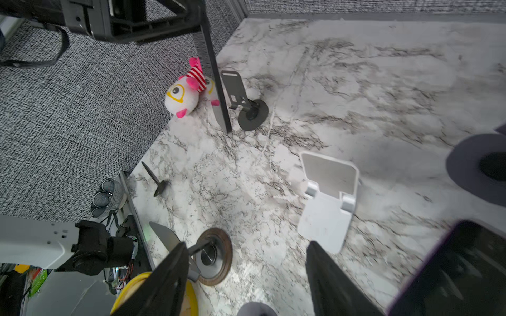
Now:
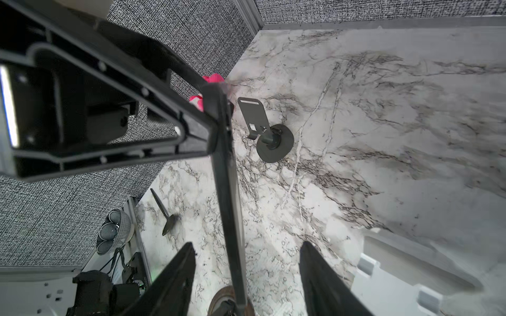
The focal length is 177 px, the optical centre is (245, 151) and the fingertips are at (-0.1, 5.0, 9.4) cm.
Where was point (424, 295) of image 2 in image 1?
[344, 202]
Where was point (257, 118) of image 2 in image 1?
[237, 89]
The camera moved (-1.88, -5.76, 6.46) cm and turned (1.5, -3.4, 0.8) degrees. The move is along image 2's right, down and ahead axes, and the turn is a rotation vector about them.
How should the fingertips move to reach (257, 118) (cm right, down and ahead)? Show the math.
In image 1: (237, 89)
Lens distortion: small, but non-square pixels can throw off triangulation
Estimated depth ≈ 30.0 cm
Right of the camera ≈ 2.1 cm
Down from the camera ≈ -5.3 cm
From the fingertips = (right, down, depth) − fingertips = (2.1, -5.3, 30.0) − (-0.1, 5.0, 9.4) = (2.2, -10.3, 20.6) cm
Between the fingers? no
